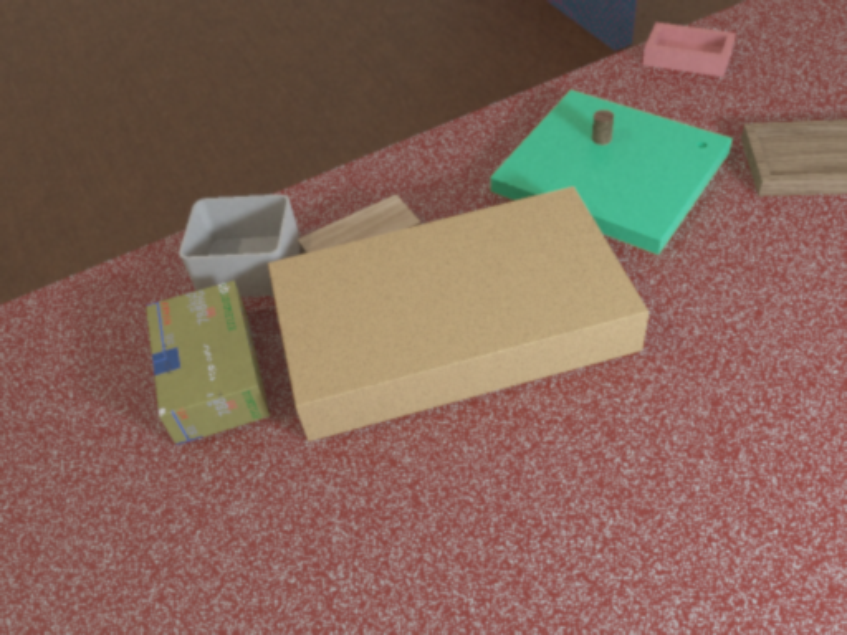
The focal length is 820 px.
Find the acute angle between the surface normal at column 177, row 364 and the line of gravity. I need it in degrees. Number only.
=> 0
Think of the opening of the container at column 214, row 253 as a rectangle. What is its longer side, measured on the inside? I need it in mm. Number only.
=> 74
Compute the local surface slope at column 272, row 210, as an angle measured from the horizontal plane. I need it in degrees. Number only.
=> 90
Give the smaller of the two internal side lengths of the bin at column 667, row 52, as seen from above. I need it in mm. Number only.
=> 33
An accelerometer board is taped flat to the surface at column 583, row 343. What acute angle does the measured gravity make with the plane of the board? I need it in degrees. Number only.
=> 0
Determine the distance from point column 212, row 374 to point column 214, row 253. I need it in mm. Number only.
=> 161
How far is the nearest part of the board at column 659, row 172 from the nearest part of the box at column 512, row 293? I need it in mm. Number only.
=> 4
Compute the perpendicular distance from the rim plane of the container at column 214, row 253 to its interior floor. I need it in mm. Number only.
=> 44
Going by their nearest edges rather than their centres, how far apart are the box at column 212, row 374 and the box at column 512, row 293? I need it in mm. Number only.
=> 23
